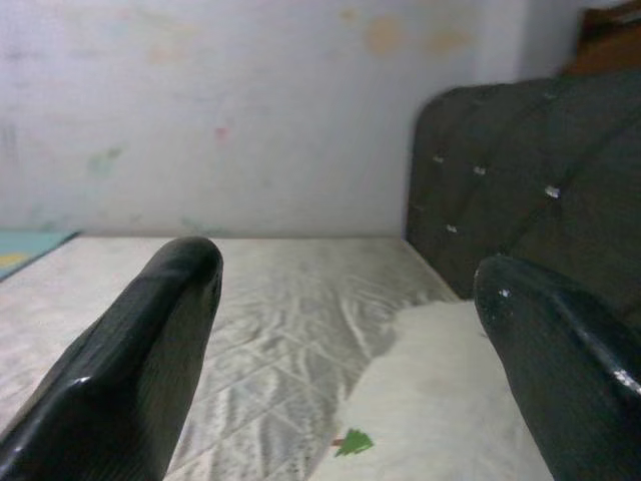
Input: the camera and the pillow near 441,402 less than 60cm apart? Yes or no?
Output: Yes
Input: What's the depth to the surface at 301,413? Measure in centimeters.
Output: 67.1cm
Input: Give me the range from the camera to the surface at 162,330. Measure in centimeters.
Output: 6.7cm
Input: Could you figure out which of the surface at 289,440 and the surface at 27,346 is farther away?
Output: The surface at 27,346
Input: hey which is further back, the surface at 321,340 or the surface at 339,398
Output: The surface at 321,340
